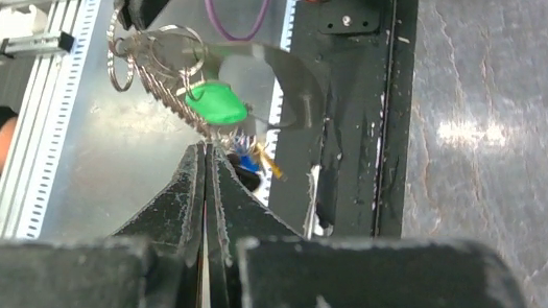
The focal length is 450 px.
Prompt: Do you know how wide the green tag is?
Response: Approximately 18 mm

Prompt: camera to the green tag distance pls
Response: Approximately 207 mm

